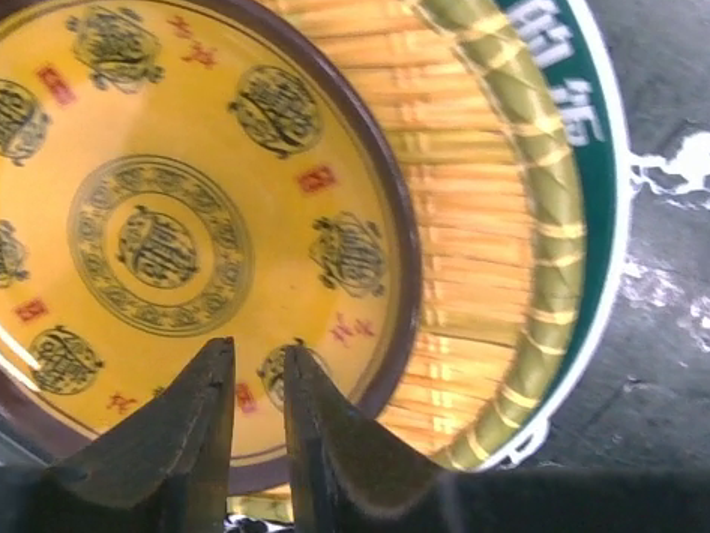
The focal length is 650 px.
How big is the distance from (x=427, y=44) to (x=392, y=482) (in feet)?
0.31

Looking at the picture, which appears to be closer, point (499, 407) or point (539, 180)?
point (539, 180)

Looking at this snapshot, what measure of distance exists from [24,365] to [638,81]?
18.8cm

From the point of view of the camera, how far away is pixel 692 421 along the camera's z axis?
0.19m

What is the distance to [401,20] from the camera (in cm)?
13.6

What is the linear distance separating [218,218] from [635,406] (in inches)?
4.96

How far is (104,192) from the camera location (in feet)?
0.56

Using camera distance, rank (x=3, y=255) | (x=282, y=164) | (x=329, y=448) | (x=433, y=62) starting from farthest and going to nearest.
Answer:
(x=3, y=255)
(x=282, y=164)
(x=433, y=62)
(x=329, y=448)

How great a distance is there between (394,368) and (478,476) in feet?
0.44

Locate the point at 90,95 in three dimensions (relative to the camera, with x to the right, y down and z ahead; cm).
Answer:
(-6.8, -4.4, 16.0)

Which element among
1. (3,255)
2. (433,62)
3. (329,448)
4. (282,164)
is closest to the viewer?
(329,448)

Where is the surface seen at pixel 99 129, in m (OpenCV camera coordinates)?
(-0.067, -0.036, 0.164)

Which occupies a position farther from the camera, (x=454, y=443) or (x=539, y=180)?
(x=454, y=443)

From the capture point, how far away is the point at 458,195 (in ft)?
0.49

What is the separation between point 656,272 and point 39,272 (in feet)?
0.56

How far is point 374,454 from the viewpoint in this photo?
0.08 meters

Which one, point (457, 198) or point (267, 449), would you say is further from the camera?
point (267, 449)

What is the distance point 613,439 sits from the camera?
19.6cm

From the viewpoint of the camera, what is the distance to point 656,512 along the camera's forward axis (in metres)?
0.04

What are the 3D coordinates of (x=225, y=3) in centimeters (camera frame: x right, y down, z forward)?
(-2.7, -5.6, 13.6)

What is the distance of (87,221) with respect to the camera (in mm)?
176

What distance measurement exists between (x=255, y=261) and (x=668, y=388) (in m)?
0.12

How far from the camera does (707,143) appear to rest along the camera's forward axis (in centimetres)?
15.9
